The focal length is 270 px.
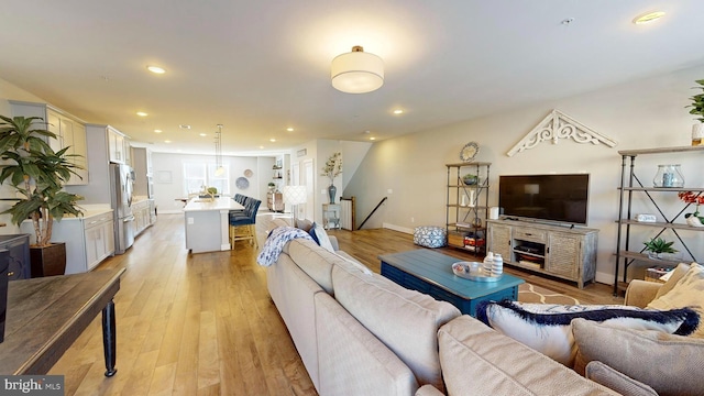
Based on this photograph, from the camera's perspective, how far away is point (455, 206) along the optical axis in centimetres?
546

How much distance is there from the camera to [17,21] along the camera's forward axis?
2.00 meters

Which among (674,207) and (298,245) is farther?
(674,207)

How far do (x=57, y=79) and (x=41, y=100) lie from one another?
4.20 ft

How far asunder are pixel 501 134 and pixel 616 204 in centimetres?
191

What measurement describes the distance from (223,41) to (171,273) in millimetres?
3240

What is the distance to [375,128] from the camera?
602cm

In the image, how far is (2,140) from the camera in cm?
283

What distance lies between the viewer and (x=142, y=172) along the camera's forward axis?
25.5 ft

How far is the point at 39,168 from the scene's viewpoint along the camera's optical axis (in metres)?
3.05

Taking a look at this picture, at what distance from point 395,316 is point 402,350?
0.39ft

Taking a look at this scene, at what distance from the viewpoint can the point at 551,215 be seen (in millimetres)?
3951

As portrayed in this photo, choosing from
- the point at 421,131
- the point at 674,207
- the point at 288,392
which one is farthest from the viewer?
the point at 421,131

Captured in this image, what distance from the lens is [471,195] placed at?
522 cm

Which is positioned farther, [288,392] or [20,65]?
[20,65]

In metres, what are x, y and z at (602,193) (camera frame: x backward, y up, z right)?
(-3.63, 0.07, 3.34)

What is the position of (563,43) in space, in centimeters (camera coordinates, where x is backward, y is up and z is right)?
(-237, 135, 184)

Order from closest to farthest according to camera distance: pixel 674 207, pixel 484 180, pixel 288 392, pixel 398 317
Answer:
1. pixel 398 317
2. pixel 288 392
3. pixel 674 207
4. pixel 484 180

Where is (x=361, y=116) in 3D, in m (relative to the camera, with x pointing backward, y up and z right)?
(-4.91, 1.48, 0.17)

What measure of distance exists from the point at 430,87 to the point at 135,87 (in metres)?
3.69

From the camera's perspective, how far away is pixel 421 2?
6.01 feet

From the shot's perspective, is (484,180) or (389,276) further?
(484,180)

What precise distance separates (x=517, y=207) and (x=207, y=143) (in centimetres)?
861
